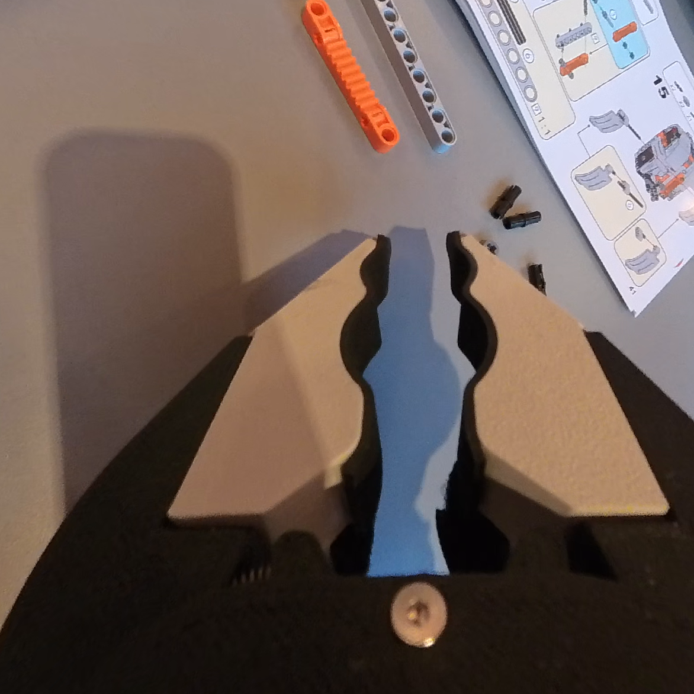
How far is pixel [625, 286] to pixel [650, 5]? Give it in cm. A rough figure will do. They're about 15 cm apart.
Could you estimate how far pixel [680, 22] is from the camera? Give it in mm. It's roughly 211 mm from the lens.
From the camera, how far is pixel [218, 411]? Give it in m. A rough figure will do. Estimated at 0.09 m.
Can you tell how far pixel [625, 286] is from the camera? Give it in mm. It's roughly 192 mm from the lens.
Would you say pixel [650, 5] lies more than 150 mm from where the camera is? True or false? True
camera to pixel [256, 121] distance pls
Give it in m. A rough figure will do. About 0.15 m.
